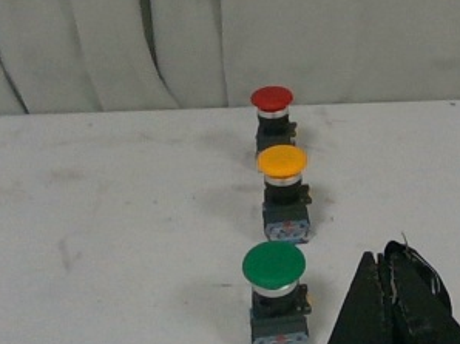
(1) Looking at the picture, what's the actual width of the green button located at (273, 264) in centimeters?
Solution: 3.7
(2) How much is the distance from the green button located at (273, 264) to the yellow button located at (281, 161) in centimeters?
Solution: 11.1
(3) Tell me how far into the scene the yellow button located at (281, 161) sits, measured from the camera. (in centimeters)
Solution: 46.2
(4) Need the farther of the green button located at (273, 264) and the red-capped button located at (270, 99) from the camera.
Solution: red-capped button
